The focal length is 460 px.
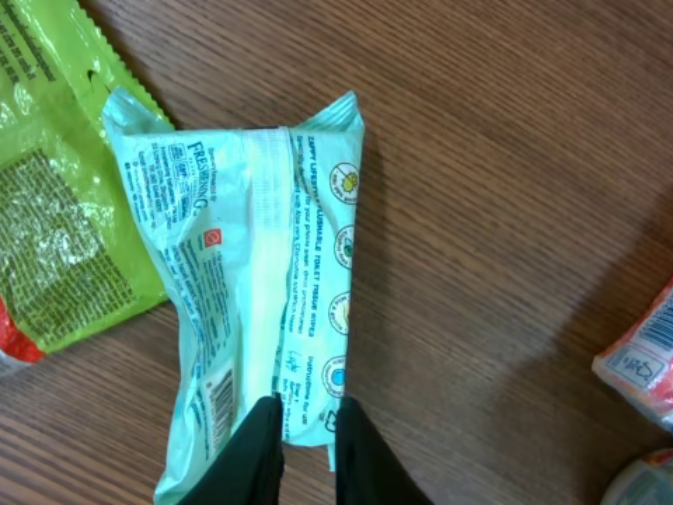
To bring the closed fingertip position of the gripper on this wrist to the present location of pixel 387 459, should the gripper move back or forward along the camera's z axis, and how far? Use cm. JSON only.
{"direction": "back", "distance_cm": 2.8}

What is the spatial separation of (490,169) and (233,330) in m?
0.110

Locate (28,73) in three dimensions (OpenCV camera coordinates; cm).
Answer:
(-9.9, -5.8, 13.9)

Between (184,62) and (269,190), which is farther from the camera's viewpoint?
(184,62)

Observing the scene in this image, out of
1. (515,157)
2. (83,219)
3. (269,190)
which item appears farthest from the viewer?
(515,157)

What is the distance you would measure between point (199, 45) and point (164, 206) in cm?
6.8

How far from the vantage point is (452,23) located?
16.6 centimetres

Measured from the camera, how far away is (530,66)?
0.170 metres

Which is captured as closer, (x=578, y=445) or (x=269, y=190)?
(x=269, y=190)

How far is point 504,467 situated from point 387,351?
6.9cm

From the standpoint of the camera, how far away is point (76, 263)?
149mm

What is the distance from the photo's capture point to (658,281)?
18.4cm

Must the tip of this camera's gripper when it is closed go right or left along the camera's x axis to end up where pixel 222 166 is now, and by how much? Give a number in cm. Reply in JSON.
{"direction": "left", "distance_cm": 2.6}

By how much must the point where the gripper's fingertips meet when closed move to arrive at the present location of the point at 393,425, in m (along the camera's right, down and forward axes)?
(0.028, 0.034, 0.086)

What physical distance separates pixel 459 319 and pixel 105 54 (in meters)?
0.158

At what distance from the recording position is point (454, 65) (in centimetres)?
16.8

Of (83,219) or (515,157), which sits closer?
(83,219)

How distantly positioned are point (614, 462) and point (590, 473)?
0.011 metres

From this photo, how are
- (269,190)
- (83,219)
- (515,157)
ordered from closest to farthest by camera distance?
(269,190) < (83,219) < (515,157)

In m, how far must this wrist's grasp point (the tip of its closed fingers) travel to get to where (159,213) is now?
0.072

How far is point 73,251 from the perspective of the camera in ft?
0.486

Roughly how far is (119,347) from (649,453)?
215 millimetres

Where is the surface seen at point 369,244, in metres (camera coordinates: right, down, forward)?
(0.012, -0.003, 0.171)

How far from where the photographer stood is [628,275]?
0.600 feet

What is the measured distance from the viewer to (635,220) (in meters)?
0.181

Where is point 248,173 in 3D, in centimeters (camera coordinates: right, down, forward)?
(-2.5, -2.2, 12.7)

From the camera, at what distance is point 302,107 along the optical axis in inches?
6.44
